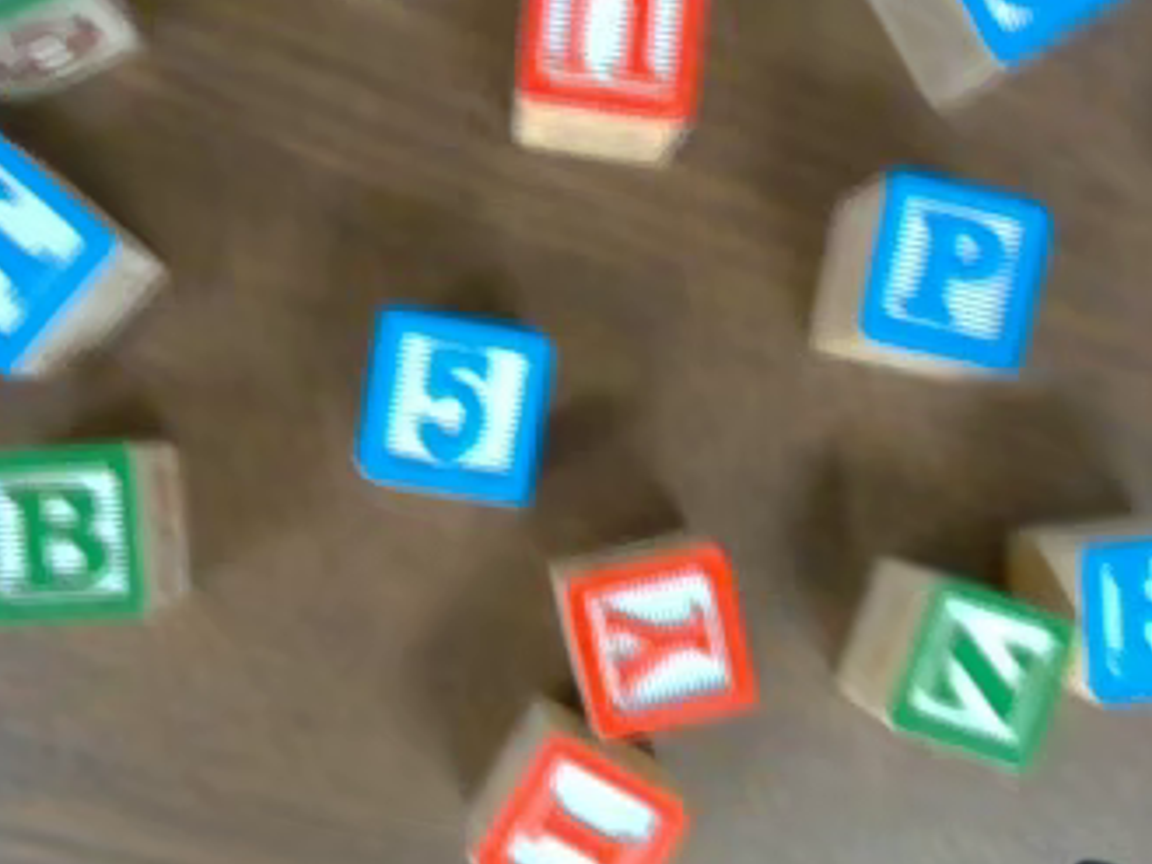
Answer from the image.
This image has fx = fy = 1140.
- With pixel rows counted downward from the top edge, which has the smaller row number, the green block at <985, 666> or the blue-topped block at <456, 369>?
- the blue-topped block
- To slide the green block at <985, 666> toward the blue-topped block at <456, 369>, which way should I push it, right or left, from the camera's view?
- left
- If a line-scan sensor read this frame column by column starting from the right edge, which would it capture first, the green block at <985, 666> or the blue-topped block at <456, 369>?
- the green block
